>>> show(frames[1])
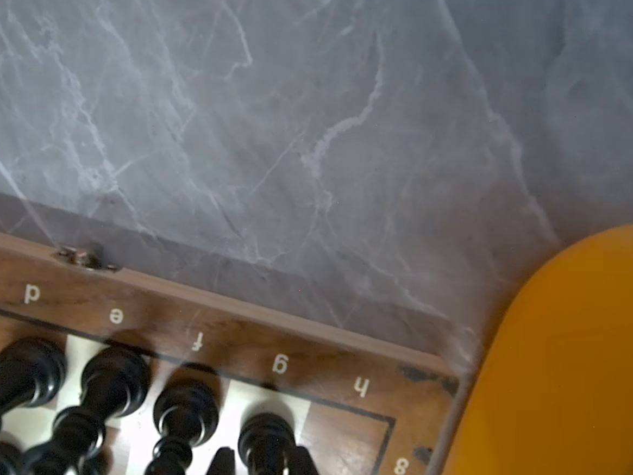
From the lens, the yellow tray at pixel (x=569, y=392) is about 88 millimetres away.
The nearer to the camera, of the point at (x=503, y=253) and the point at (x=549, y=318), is the point at (x=549, y=318).
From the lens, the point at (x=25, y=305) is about 96 millimetres away.
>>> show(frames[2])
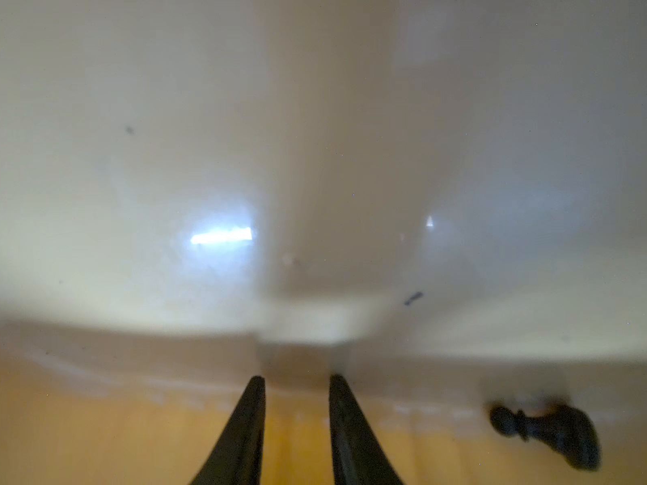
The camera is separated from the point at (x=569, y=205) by 50 millimetres.
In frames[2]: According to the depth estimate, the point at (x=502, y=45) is 36 millimetres from the camera.
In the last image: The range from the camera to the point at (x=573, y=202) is 50 millimetres.
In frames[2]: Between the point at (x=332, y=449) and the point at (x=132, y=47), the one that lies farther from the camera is the point at (x=332, y=449).
